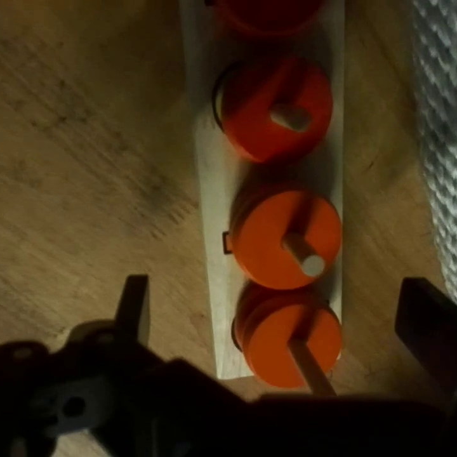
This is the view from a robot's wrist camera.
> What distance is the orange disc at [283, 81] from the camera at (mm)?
144 millimeters
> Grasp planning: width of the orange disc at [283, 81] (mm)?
36 millimeters
